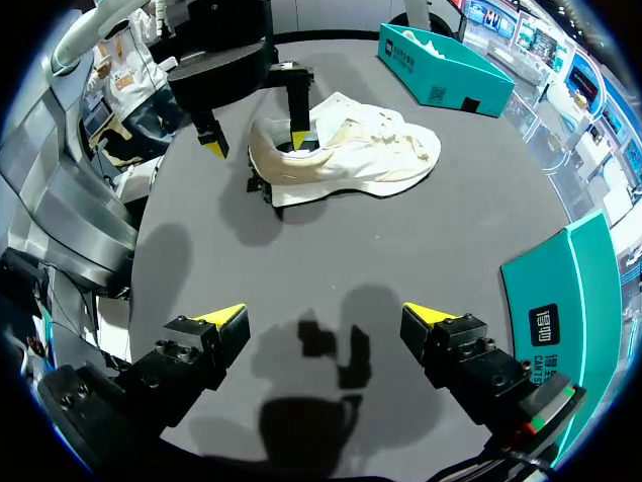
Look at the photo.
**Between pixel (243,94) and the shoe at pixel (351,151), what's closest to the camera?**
Pixel (243,94), by the look of it.

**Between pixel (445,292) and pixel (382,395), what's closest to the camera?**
Pixel (382,395), by the look of it.

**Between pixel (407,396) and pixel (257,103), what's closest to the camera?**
Pixel (407,396), by the look of it.

